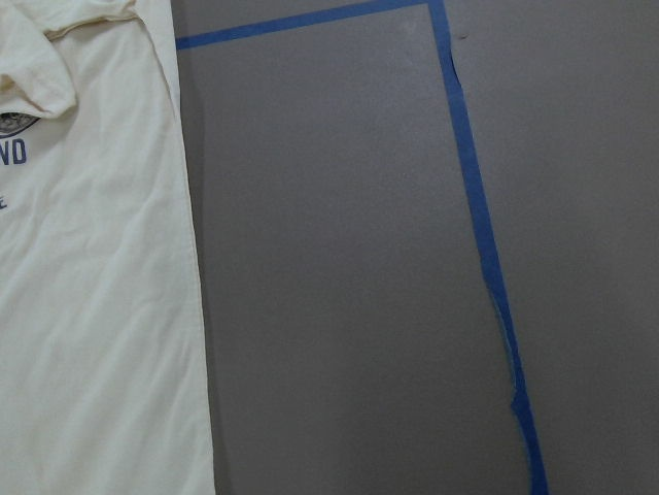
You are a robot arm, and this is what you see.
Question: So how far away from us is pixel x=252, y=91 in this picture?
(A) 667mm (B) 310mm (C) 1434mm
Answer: B

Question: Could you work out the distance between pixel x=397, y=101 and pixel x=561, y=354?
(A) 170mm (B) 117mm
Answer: A

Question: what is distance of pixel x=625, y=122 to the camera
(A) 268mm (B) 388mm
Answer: A

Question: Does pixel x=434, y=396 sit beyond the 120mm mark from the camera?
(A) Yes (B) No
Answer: A

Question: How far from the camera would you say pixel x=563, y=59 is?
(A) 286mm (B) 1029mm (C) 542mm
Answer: A

